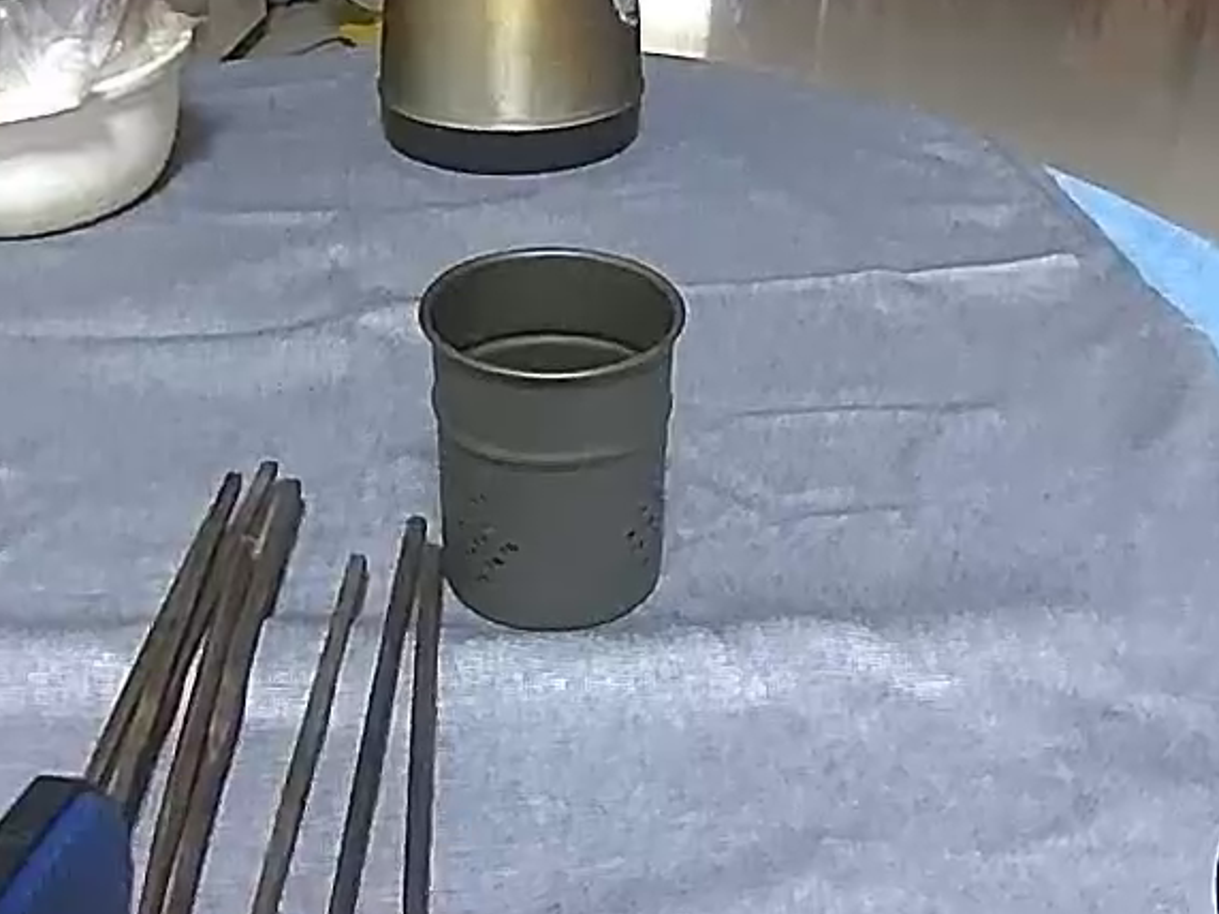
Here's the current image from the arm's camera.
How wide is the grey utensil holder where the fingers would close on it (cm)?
about 7 cm

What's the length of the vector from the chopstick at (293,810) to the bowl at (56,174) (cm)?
about 42 cm

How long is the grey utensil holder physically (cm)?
about 12 cm

